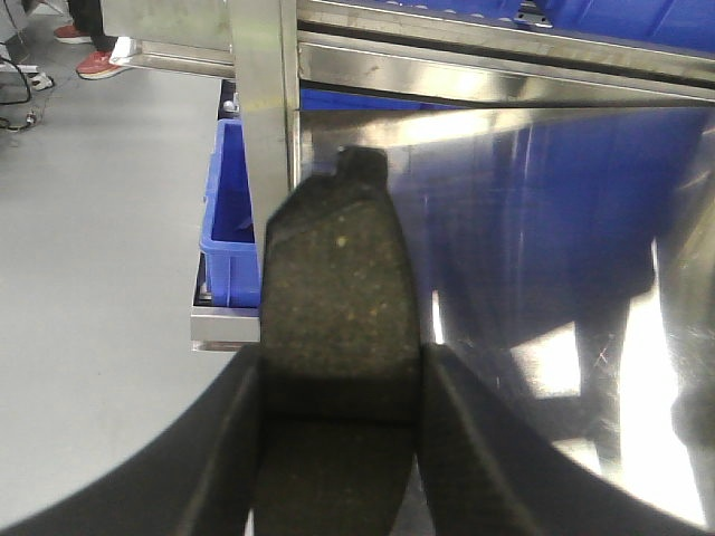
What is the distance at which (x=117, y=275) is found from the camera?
1.44 meters

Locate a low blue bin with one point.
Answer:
(229, 223)

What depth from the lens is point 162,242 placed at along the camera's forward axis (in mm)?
1529

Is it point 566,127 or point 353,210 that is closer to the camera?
point 353,210

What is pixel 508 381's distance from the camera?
362 mm

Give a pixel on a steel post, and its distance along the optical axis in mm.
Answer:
(266, 112), 577 mm

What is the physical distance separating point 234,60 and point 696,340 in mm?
455

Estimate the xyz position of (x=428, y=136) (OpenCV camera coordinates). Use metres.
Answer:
(0.087, -0.110, 0.564)

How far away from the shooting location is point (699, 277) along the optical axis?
42.8cm

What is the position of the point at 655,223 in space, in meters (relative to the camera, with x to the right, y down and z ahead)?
(0.267, -0.017, 0.475)

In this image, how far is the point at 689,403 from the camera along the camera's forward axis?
34.3cm

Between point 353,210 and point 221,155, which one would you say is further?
point 221,155

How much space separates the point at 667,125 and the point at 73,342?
1.25m

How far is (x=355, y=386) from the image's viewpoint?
104 millimetres

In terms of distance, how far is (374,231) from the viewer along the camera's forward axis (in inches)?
4.30

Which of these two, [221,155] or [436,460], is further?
[221,155]

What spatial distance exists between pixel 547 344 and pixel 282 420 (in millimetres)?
335

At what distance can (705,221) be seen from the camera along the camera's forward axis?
1.568ft

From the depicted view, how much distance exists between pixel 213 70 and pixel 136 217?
1.10 m
